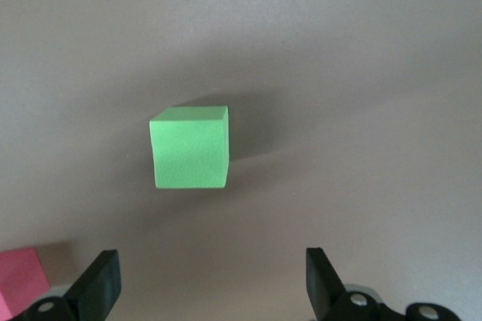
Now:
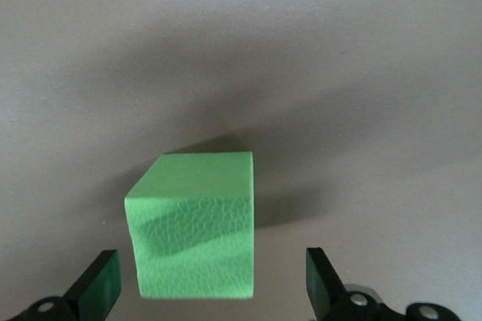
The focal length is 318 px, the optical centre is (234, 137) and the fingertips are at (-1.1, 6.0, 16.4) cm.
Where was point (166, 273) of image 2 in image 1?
[172, 170]
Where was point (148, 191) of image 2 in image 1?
[163, 118]
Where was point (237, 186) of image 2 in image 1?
[215, 117]
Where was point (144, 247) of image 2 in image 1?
[159, 153]
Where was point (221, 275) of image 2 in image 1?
[206, 172]
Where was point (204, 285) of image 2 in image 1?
[195, 179]
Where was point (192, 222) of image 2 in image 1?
[188, 136]
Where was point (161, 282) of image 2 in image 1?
[169, 176]
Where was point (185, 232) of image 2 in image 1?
[184, 142]
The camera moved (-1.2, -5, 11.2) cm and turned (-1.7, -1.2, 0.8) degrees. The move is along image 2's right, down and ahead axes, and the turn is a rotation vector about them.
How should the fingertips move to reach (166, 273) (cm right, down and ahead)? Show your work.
Same point in image 1: (172, 170)
Lens distortion: small
Corrected for the turn = (172, 170) rotated by (1.7, 1.2, -0.8) degrees = (179, 161)
Shift in y = 161 - 273 = -112 px
Pixels from centre = 161 - 137 = 24 px
Depth = (focal length * move down - pixels from centre * move ahead) / shift = (318 * (-5) - 24 * 11.2) / (-112) = (-1590 - 268.8) / (-112) = -1858.8 / (-112) = 16.6 cm
Right of the camera = (x - centre x) * depth / focal length = (166 - 234) * 16.6 / 318 = -3.5 cm
Down from the camera = (y - centre y) * depth / focal length = (273 - 137) * 16.6 / 318 = 7.1 cm
From the fingertips = (right, down, depth) - fingertips = (-3.5, 7.1, 16.6) - (-1.1, 6.0, 16.4) = (-2.4, 1.1, 0.2) cm
Between the fingers? maybe
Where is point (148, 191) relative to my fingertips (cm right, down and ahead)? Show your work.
Same point in image 1: (163, 118)
Lens distortion: small
Corrected for the turn = (163, 118) rotated by (1.7, 1.2, -0.8) degrees = (169, 110)
Shift in y = 110 - 191 = -81 px
Pixels from centre = 110 - 137 = -27 px
Depth = (focal length * move down - pixels from centre * move ahead) / shift = (318 * (-5) - (-27) * 11.2) / (-81) = (-1590 - (-302.4)) / (-81) = -1287.6 / (-81) = 15.9 cm
Right of the camera = (x - centre x) * depth / focal length = (148 - 234) * 15.9 / 318 = -4.3 cm
Down from the camera = (y - centre y) * depth / focal length = (191 - 137) * 15.9 / 318 = 2.7 cm
From the fingertips = (right, down, depth) - fingertips = (-4.3, 2.7, 15.9) - (-1.1, 6.0, 16.4) = (-3.2, -3.3, -0.5) cm
Between the fingers? no
